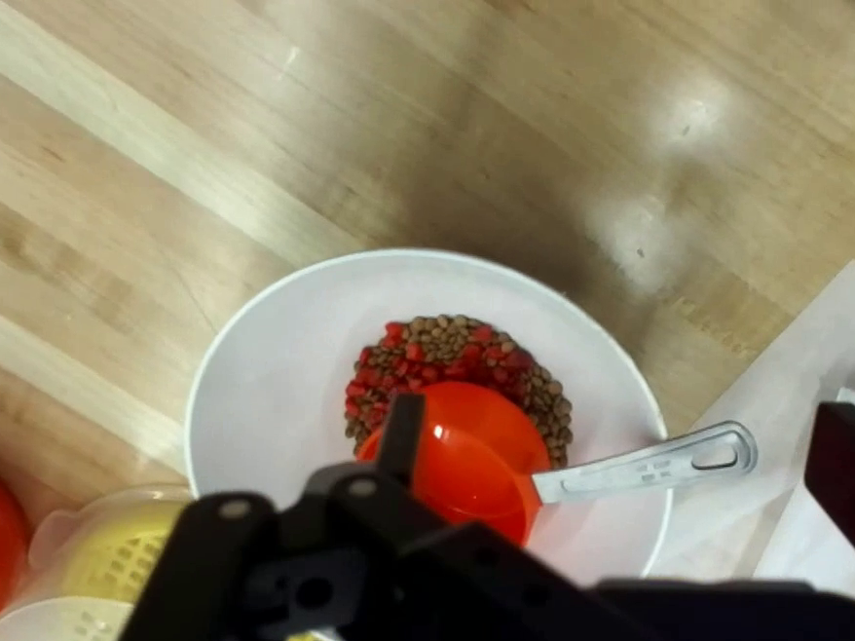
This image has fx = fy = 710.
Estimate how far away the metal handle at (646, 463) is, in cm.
24.1
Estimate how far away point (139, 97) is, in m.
0.285
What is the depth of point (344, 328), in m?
0.282
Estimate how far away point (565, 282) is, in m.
0.297
